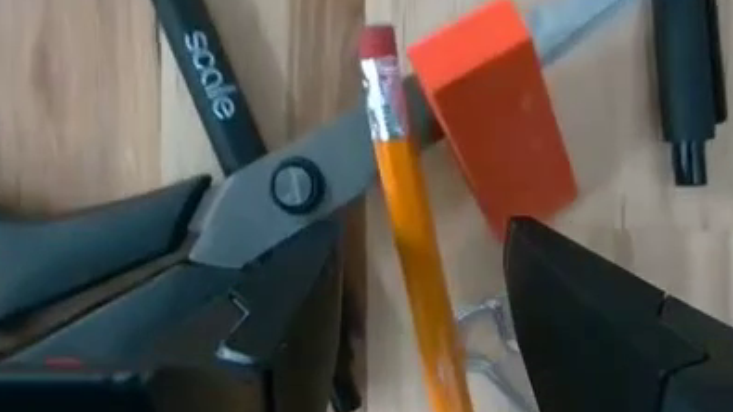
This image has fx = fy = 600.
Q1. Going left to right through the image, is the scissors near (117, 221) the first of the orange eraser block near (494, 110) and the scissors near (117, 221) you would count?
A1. Yes.

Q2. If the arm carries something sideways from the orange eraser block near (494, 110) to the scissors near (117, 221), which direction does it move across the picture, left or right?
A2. Left.

